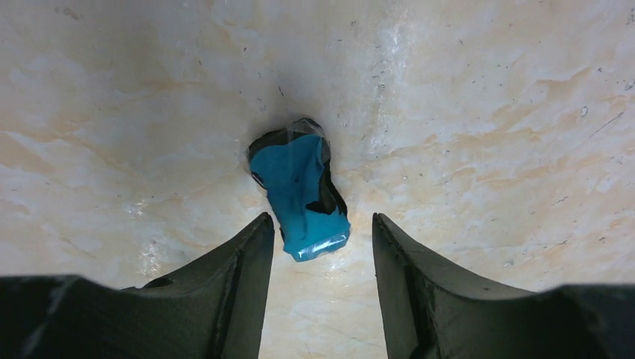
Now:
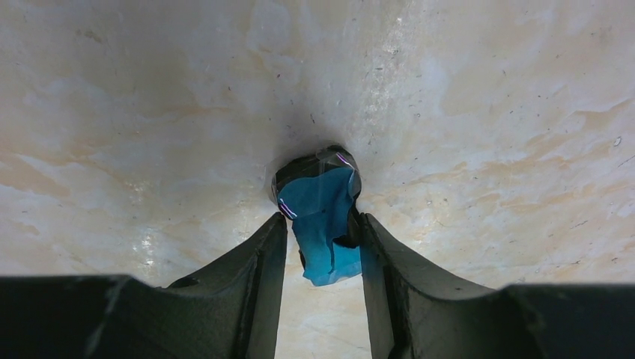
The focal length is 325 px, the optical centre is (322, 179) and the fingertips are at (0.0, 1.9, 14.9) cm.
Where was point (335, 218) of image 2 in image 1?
[306, 184]
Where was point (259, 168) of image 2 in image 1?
[233, 142]
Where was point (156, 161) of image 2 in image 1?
[136, 136]
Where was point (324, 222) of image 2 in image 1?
[298, 191]
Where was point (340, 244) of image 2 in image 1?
[313, 210]
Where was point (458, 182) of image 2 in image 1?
[431, 156]
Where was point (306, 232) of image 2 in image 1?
[281, 201]
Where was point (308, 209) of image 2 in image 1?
[281, 177]
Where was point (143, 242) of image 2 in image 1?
[128, 222]
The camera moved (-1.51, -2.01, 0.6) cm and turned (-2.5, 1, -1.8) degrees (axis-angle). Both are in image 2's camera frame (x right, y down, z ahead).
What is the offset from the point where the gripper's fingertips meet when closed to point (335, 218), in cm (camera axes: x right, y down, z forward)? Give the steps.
In image 1: (306, 184)
Lens distortion: small
Without the rotation = (306, 184) rotated by (2.5, -1, 1.8) degrees = (300, 169)
Shift in y = 169 - 218 = -49 px
Pixels from centre = 169 - 179 = -10 px
Depth = (focal length * move down - pixels from centre * move ahead) / shift = (325 * (-2.01) - (-10) * 0.6) / (-49) = (-653.25 - (-6)) / (-49) = -647.25 / (-49) = 13.2 cm
Right of the camera = (x - centre x) * depth / focal length = (335 - 322) * 13.2 / 325 = 0.5 cm
Down from the camera = (y - centre y) * depth / focal length = (218 - 179) * 13.2 / 325 = 1.6 cm
Offset = (right, down, depth) - fingertips = (0.5, 1.6, 13.2) - (0.0, 1.9, 14.9) = (0.5, -0.3, -1.7) cm
Between the fingers? maybe
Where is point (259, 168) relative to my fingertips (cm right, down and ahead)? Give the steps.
In image 1: (233, 142)
Lens distortion: small
Without the rotation = (233, 142) rotated by (2.5, -1, 1.8) degrees = (228, 124)
Shift in y = 124 - 168 = -44 px
Pixels from centre = 124 - 179 = -55 px
Depth = (focal length * move down - pixels from centre * move ahead) / shift = (325 * (-2.01) - (-55) * 0.6) / (-44) = (-653.25 - (-33)) / (-44) = -620.25 / (-44) = 14.1 cm
Right of the camera = (x - centre x) * depth / focal length = (259 - 322) * 14.1 / 325 = -2.7 cm
Down from the camera = (y - centre y) * depth / focal length = (168 - 179) * 14.1 / 325 = -0.5 cm
Offset = (right, down, depth) - fingertips = (-2.7, -0.5, 14.1) - (0.0, 1.9, 14.9) = (-2.7, -2.4, -0.8) cm
Between the fingers? no
